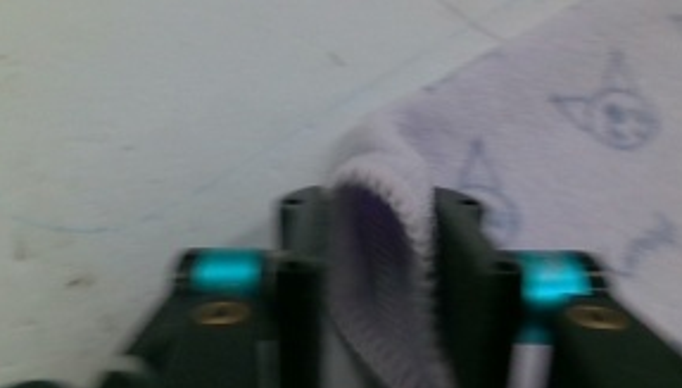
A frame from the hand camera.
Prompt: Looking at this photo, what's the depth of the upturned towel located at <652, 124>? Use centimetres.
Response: 13.3cm

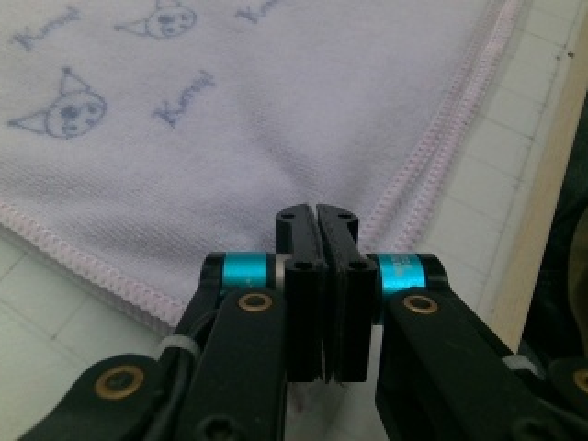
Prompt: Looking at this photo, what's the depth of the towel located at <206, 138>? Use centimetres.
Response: 13.6cm

